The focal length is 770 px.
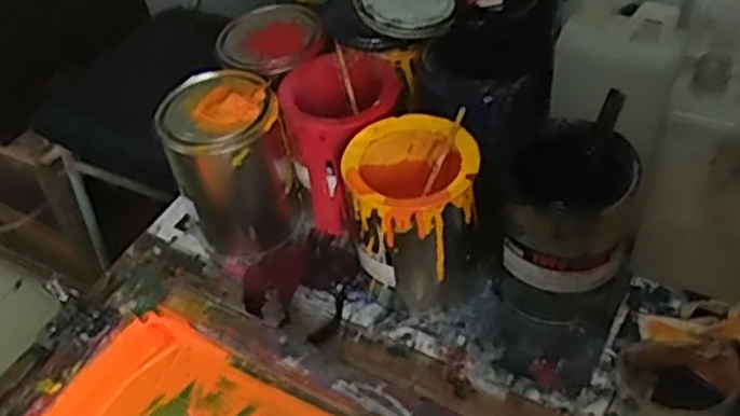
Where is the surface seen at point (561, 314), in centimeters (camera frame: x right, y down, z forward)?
(16.4, 9.1, 65.8)

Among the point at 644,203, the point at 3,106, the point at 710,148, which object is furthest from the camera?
the point at 3,106

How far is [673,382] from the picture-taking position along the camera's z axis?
59.5cm

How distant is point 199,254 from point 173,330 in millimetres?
107

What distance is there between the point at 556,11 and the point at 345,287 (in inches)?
13.19

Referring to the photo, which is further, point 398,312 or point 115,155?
point 115,155

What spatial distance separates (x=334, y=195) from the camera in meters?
0.71

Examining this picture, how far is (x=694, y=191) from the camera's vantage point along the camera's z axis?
58.2 cm

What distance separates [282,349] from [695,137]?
0.36 m

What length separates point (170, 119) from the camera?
26.49 inches

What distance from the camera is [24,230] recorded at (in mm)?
1469

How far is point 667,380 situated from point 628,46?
0.26m

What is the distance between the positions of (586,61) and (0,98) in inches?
39.08

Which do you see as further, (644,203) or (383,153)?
(383,153)

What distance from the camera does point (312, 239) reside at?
75.2cm

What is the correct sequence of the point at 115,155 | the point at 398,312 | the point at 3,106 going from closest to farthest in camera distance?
the point at 398,312, the point at 115,155, the point at 3,106

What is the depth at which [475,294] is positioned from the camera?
2.244 feet

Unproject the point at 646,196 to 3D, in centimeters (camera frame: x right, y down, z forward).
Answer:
(21.9, -0.9, 60.8)

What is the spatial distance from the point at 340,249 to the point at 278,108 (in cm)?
14.9

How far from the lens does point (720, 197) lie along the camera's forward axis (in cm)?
57.4

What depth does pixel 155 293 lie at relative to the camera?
2.224ft

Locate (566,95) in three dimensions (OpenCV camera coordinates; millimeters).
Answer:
(158, -90, 615)

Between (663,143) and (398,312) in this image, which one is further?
(398,312)
